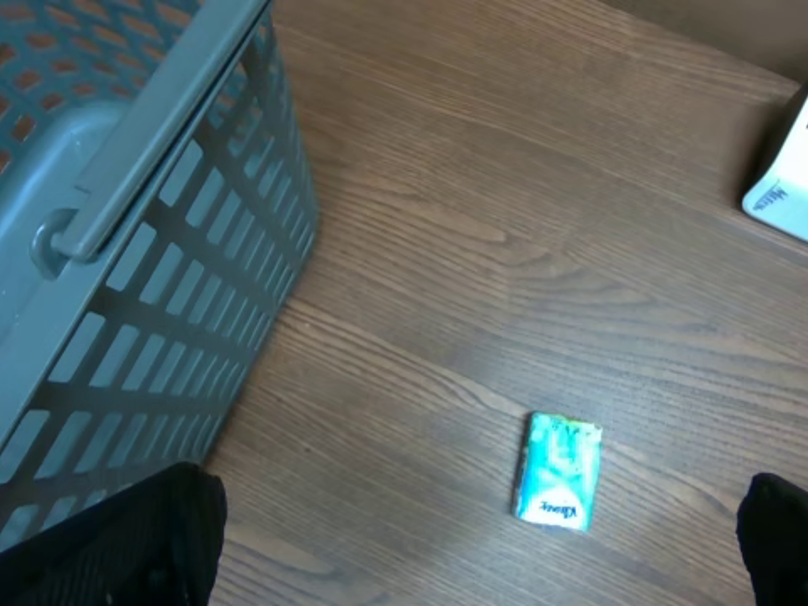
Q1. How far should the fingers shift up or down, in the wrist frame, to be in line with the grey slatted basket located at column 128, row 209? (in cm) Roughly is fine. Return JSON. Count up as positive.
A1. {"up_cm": 3}

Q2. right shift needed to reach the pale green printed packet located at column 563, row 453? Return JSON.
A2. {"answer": true}

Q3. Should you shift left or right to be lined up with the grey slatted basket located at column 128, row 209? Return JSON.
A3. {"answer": "left"}

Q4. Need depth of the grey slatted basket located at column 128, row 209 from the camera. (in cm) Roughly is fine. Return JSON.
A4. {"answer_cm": 16}

